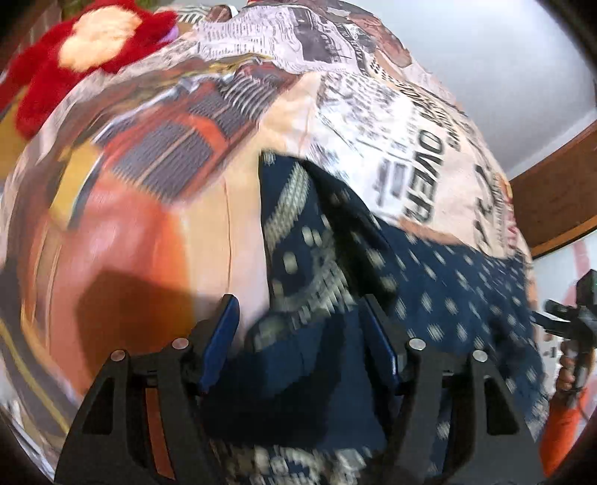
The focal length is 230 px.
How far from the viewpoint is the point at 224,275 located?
131mm

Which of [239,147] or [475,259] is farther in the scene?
[475,259]

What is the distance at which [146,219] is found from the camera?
0.095 metres

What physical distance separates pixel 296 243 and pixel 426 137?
232 mm

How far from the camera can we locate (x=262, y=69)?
0.192 meters

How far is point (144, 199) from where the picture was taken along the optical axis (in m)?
0.095

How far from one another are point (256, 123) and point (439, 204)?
228 mm

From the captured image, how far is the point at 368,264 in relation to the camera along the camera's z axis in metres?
0.160

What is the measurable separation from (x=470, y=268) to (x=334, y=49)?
0.404m

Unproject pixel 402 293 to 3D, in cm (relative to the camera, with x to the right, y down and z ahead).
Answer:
(7.5, 3.9, 15.2)

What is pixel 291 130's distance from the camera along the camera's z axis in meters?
0.207

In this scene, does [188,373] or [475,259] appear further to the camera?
[475,259]

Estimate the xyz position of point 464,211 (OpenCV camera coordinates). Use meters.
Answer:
(0.223, -0.038, 0.250)

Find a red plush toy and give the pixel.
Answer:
(74,55)

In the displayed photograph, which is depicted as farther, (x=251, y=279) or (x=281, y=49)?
(x=281, y=49)

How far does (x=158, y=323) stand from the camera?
0.094 meters

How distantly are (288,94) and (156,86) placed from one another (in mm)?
133

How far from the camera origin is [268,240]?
15.3cm

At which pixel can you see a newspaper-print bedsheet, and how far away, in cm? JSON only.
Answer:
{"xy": [372, 112], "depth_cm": 23.9}
